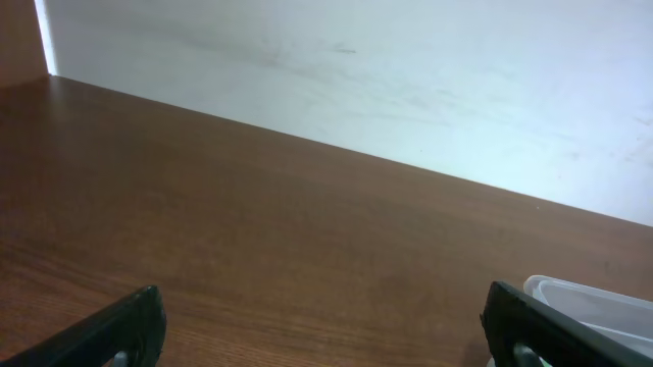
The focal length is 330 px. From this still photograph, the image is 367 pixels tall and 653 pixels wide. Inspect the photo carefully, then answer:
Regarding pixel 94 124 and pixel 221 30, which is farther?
pixel 221 30

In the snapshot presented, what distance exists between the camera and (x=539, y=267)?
1.445 feet

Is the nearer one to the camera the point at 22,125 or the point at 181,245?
the point at 181,245

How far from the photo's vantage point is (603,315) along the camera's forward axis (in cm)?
25.9

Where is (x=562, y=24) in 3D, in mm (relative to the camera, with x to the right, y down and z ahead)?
(364, -248, 508)

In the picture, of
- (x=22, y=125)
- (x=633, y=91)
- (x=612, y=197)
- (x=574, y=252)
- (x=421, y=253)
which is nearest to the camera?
(x=421, y=253)

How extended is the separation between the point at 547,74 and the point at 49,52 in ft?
2.889

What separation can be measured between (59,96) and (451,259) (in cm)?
66.8

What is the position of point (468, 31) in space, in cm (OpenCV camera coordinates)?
(22.5, -24.5, 52.5)

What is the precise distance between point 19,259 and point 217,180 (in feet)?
0.695

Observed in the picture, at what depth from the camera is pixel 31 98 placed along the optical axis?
52.3 centimetres

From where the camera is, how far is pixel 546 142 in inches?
23.26

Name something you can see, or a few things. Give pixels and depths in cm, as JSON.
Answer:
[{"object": "container", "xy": [597, 307], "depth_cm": 25.6}]

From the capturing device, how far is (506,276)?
1.343ft

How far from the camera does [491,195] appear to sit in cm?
60.3

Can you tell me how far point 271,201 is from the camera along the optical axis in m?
0.431

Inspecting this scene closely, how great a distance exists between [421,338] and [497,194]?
0.407 metres

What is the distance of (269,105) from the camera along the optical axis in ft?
2.004
